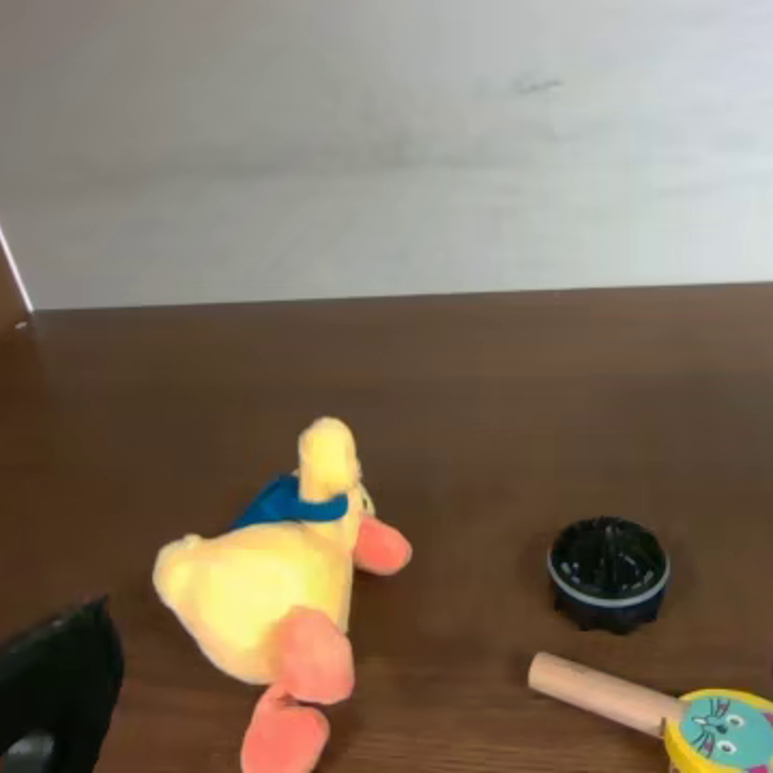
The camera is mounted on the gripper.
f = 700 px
Imagine a barrier running down the right edge of the frame. Which would be nearer to it sideways, the yellow plush duck or the wooden handle?
the wooden handle
Looking at the front of a transparency of this image, is the yellow plush duck on the left or right of the wooden-handled cat rattle?
left
Moving sideways at a steady speed, the wooden handle would exit the picture slowest by heading which way, left or right?
left
During a left-to-right gripper sweep in the camera's view, is the wooden-handled cat rattle reached after or before the gripper's present spot?
after
Compared with the yellow plush duck, does the wooden-handled cat rattle have more room between it and the photo's top edge?
yes
